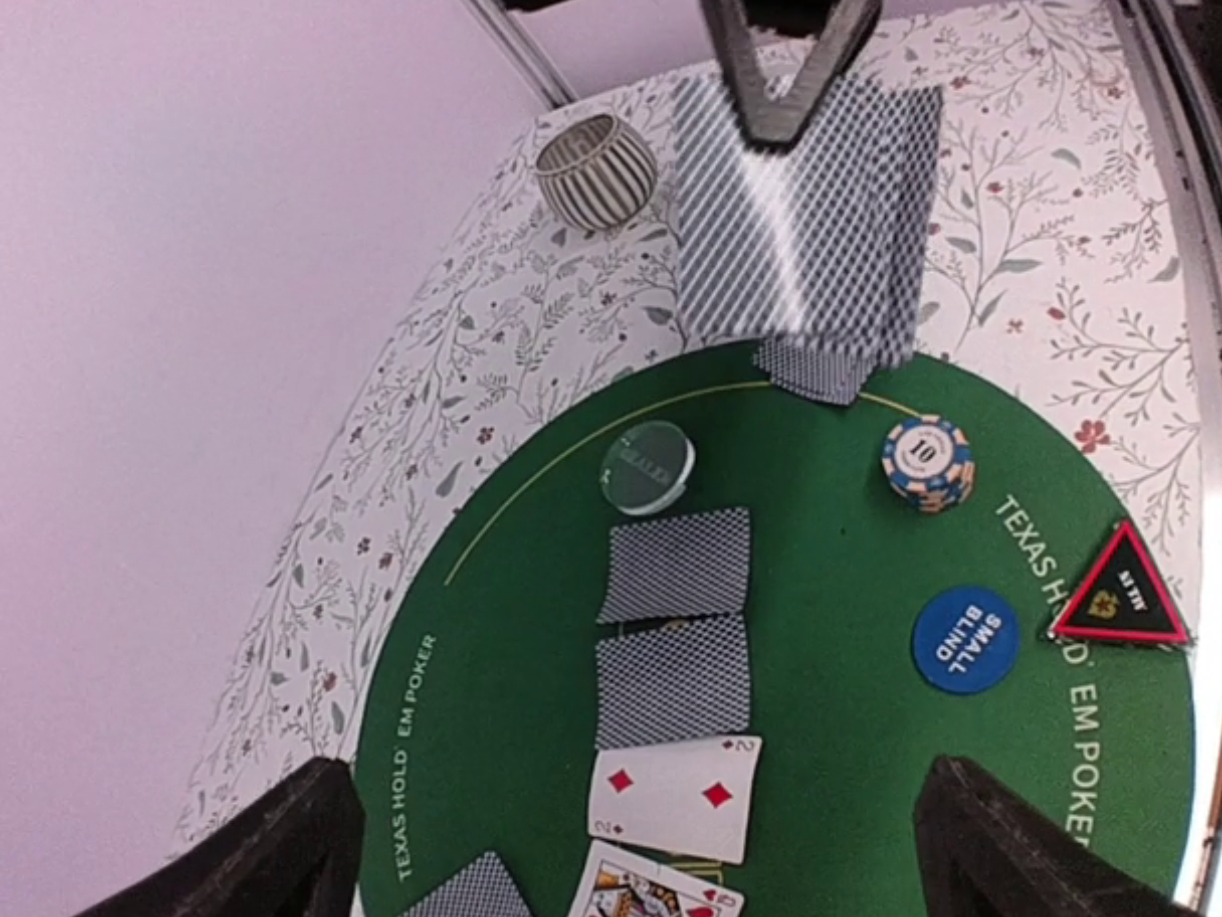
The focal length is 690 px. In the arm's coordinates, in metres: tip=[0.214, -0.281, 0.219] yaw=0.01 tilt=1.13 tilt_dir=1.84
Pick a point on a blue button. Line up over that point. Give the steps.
Blue button: pixel (967, 628)
Going straight down, the gripper lands at: (879, 838)
Error right in the picture: about 0.051 m
Error up in the picture: about 0.083 m
Picture right, in the arm's axes = (cos(yaw), sin(yaw)) = (cos(0.01), sin(0.01)) = (1.000, 0.010)
Picture up, in the arm's axes = (-sin(yaw), cos(yaw)) = (-0.010, 1.000)
Move = error right * picture right + error up * picture up = 0.051 * (1.000, 0.010) + 0.083 * (-0.010, 1.000) = (0.050, 0.084) m
Goal = tip + move = (0.214, -0.281) + (0.050, 0.084) = (0.264, -0.197) m
Distance to move = sqrt(0.050^2 + 0.084^2) = 0.098 m
Already lined up (within 0.02 m)? 0.098 >= 0.02, so no
